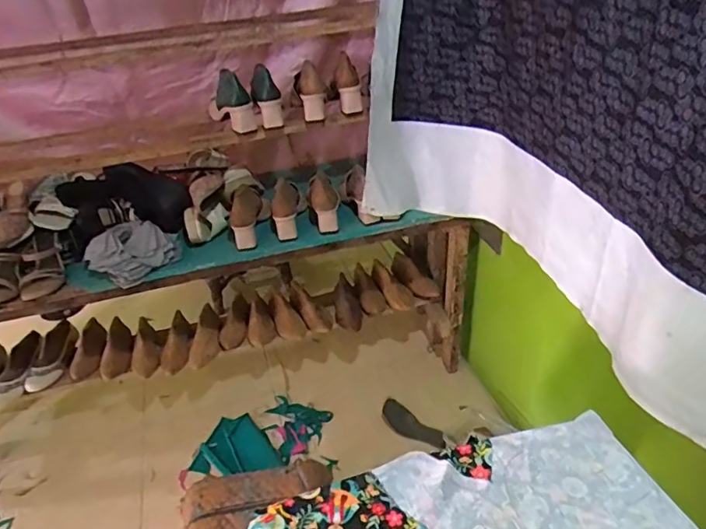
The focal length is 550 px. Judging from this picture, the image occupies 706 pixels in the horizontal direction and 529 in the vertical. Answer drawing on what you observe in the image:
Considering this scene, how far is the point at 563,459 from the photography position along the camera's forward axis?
67.7 centimetres

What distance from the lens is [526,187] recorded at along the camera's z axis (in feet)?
3.90

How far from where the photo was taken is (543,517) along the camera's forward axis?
61.3cm

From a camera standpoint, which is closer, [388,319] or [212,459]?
[212,459]

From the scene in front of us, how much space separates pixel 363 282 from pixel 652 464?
0.91 metres

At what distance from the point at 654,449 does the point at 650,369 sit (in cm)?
25.4

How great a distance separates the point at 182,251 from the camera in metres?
1.26

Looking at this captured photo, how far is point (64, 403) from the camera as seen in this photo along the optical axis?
1718 millimetres

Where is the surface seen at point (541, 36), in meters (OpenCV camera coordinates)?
(0.348, -0.421, 1.011)

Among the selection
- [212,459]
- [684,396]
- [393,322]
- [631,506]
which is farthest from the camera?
[393,322]

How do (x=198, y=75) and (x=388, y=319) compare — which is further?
(x=388, y=319)

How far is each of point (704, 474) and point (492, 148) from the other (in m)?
0.74

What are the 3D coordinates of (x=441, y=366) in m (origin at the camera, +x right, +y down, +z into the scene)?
(0.285, 0.326, 1.752)

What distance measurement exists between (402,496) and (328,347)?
47.94 inches

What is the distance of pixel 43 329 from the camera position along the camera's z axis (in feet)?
5.16

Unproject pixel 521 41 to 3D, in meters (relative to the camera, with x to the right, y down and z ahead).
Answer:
(0.330, -0.438, 1.074)

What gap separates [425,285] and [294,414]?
54.0 cm

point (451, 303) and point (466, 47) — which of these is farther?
point (451, 303)

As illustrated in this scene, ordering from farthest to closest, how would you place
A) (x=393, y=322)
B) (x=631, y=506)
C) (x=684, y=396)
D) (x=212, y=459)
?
(x=393, y=322) > (x=212, y=459) > (x=684, y=396) > (x=631, y=506)

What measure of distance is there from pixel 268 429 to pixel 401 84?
1.00 m

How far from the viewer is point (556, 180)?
3.448 ft

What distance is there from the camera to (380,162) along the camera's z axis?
1256mm

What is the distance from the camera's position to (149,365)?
1.57 meters
